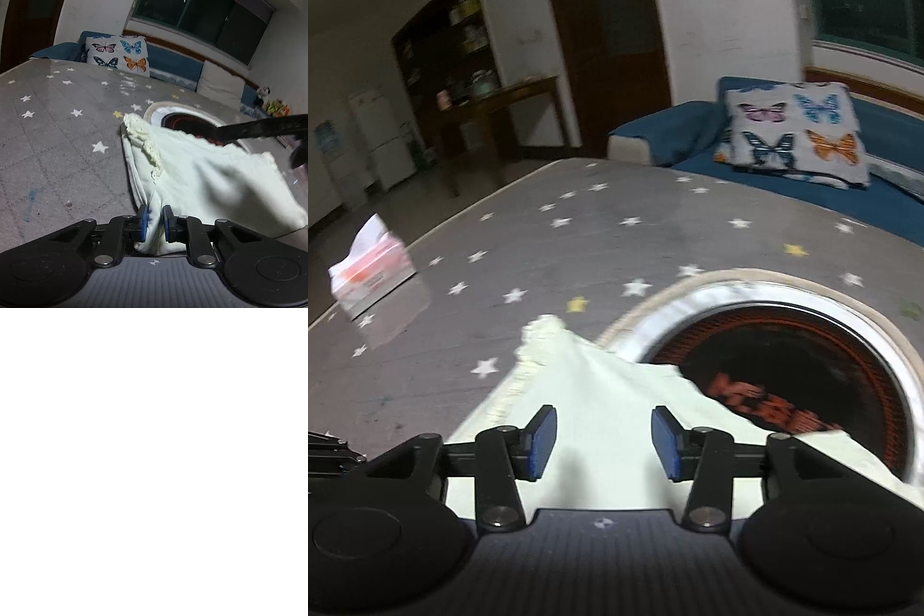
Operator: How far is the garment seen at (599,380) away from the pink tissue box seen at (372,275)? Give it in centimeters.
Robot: approximately 36.5 cm
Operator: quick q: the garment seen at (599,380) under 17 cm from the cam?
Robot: no
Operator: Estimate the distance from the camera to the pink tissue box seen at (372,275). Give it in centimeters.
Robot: approximately 40.1 cm
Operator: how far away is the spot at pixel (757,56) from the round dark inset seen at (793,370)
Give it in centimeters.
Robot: approximately 194.1 cm
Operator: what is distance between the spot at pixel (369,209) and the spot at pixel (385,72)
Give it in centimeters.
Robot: approximately 208.9 cm
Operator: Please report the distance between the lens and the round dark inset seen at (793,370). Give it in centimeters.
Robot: approximately 25.8 cm
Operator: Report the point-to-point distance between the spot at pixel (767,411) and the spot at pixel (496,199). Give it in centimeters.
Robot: approximately 56.7 cm
